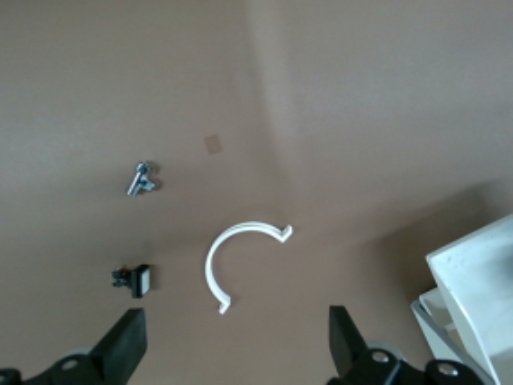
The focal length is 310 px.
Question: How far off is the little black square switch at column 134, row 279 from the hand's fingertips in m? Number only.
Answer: 0.427

